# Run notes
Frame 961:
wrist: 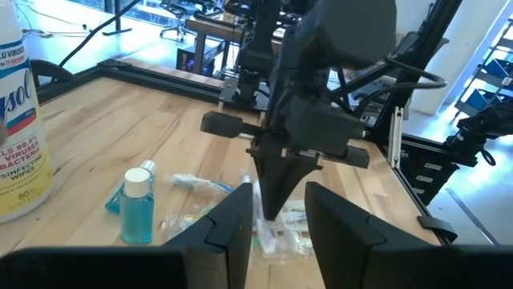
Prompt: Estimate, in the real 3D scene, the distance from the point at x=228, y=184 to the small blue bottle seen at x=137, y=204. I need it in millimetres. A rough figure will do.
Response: approx. 168 millimetres

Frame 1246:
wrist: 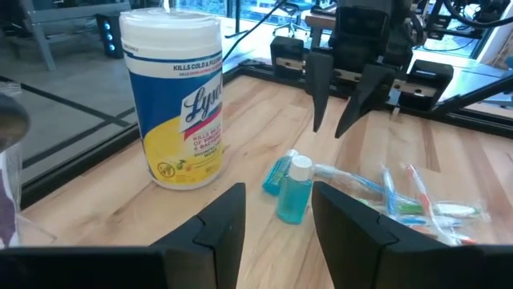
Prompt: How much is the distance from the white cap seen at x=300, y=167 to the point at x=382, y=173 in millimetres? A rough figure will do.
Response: approx. 210 millimetres

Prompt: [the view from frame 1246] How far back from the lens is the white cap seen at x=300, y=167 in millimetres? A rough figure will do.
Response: approx. 280 millimetres

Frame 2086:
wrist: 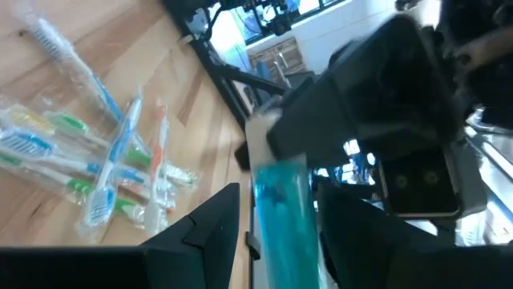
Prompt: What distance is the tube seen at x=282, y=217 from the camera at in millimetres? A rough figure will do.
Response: approx. 99 millimetres

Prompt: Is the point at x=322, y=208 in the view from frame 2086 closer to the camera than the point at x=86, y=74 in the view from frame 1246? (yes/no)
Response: yes

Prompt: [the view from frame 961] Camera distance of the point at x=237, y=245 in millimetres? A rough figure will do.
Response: approx. 67 millimetres

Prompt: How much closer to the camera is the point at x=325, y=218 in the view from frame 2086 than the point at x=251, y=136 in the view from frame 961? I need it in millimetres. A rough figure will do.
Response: 168 millimetres

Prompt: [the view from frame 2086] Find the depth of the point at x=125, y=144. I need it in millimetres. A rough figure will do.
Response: approx. 248 millimetres

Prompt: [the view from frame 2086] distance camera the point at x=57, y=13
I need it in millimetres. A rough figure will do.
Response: approx. 245 millimetres

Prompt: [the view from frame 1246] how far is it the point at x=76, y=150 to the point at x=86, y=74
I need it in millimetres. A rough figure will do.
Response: approx. 1545 millimetres

